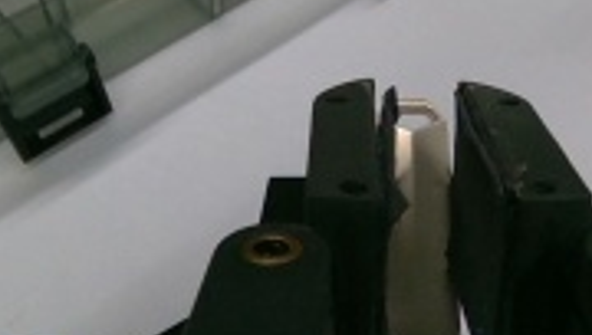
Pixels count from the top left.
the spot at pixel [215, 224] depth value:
19.1 cm
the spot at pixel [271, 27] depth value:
22.7 cm
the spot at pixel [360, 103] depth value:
9.9 cm
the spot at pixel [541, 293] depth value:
7.9 cm
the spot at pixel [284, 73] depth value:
21.8 cm
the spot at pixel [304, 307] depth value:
6.7 cm
